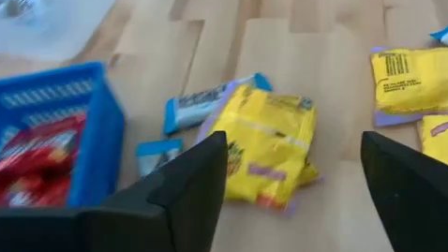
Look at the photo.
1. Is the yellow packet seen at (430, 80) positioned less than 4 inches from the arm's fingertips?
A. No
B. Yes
A. No
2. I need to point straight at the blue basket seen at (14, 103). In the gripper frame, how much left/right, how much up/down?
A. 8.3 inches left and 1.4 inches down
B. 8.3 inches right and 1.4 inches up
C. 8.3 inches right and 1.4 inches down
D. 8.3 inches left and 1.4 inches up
A. 8.3 inches left and 1.4 inches down
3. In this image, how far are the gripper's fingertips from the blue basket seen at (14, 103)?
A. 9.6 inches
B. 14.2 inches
A. 9.6 inches
